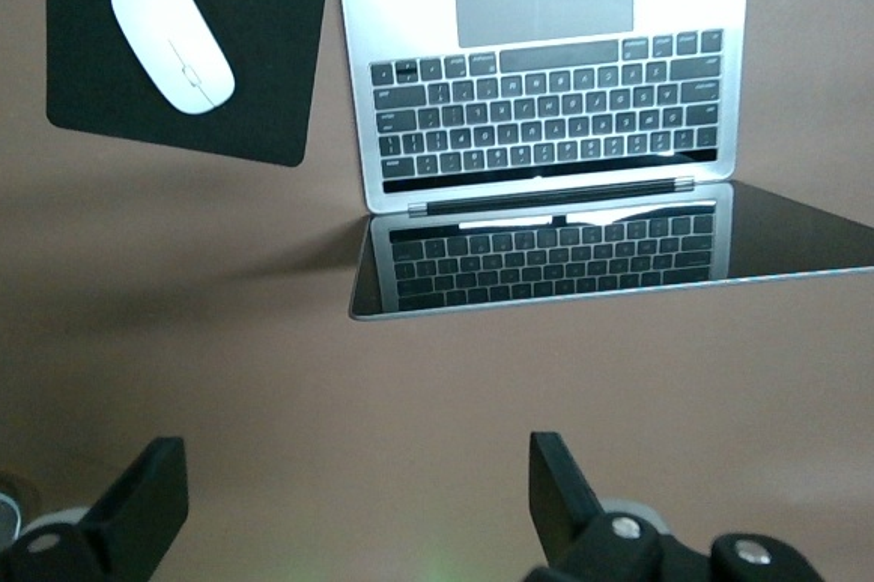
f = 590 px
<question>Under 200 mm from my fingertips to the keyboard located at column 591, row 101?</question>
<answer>No</answer>
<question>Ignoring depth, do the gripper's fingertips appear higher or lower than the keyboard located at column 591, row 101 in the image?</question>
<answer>Lower</answer>
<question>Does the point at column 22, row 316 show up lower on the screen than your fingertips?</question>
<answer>No</answer>
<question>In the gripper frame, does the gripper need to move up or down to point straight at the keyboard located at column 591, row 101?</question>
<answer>Up</answer>
